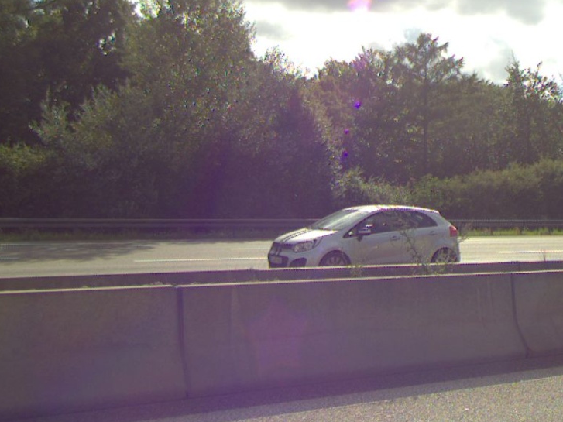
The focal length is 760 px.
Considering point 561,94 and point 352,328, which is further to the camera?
point 561,94

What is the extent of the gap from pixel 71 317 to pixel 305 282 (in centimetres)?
195

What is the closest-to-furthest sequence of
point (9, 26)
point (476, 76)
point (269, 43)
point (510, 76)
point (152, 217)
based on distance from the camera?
1. point (152, 217)
2. point (269, 43)
3. point (9, 26)
4. point (510, 76)
5. point (476, 76)

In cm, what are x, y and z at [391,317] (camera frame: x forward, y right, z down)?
(693, 101, 94)

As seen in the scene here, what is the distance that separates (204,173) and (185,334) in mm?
30617

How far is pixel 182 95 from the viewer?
1423 inches

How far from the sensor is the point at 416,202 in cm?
4129

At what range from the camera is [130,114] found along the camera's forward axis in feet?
114

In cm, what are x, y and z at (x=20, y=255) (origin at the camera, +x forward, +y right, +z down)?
(1848, -612, 100)

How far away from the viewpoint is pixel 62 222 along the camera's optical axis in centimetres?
3332

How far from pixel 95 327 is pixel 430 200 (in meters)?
36.6

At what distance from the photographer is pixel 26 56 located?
42.4 metres

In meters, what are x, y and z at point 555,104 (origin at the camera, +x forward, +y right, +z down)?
(70.80, 26.14, -9.75)

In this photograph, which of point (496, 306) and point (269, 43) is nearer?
point (496, 306)

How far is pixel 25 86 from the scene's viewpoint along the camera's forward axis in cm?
4188

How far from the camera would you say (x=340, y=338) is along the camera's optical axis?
669 cm

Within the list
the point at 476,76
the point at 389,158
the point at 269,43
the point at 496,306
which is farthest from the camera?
the point at 476,76

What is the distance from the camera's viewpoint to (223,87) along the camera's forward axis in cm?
3784

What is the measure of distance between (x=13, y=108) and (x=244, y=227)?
16.8 m

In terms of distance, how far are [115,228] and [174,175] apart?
6.22 metres

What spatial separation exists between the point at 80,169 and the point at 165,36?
670 centimetres

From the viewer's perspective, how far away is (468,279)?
740cm
